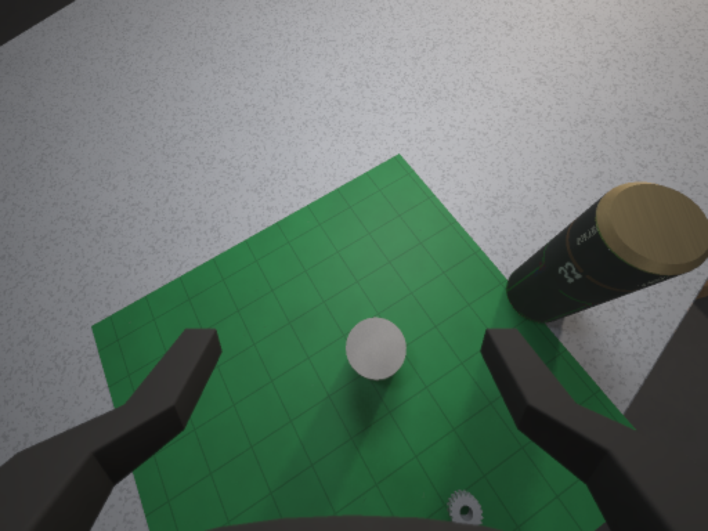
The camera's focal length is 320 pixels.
- What is the depth value of the can at pixel (611,252)?
- 15.9 centimetres
- What is the depth value of the gear at pixel (462,501)?
- 22.5 centimetres
- What is the depth value of the cylinder at pixel (375,349)?
- 21.6 centimetres
- What is the depth value of pixel (248,382)?
- 27.4 centimetres
- What is the depth value of pixel (361,309)?
- 29.0 centimetres
